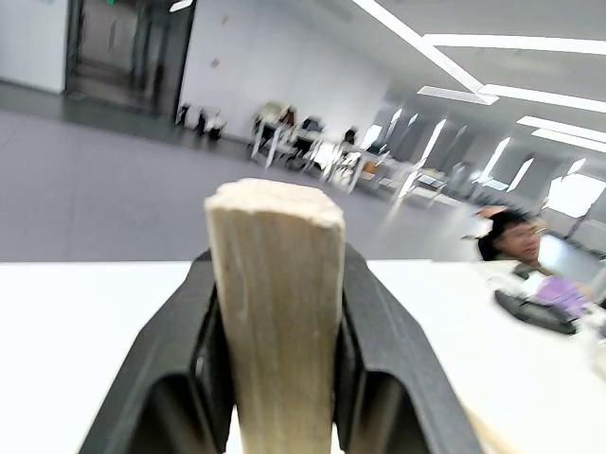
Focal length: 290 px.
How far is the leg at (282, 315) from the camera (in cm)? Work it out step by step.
True span ≈ 2.6 cm
Edge pixels: (222, 315), (341, 315)
Span in the image = 341 - 222 = 119 px
Depth = focal length × true span / span in the image = 290 × 2.6 / 119 = 6.3 cm
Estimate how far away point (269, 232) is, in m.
0.056
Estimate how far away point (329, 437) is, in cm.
7.2
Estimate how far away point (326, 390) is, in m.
0.067
